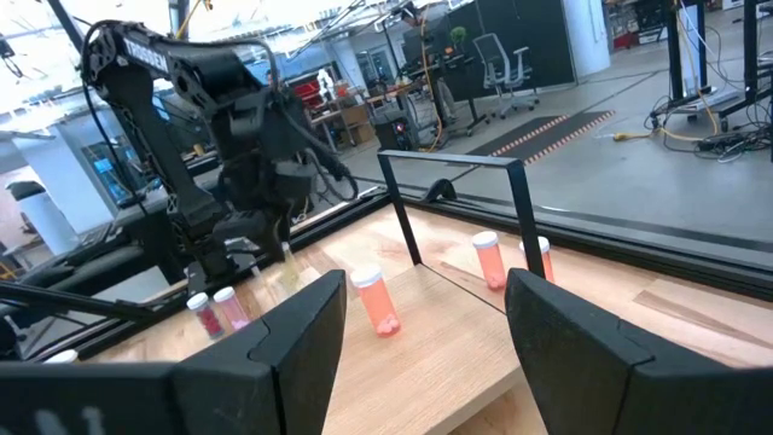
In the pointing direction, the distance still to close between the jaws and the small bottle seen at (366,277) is 215 mm.
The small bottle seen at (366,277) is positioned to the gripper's left.
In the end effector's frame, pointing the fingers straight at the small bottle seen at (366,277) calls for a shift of 32 mm left and 116 mm down.
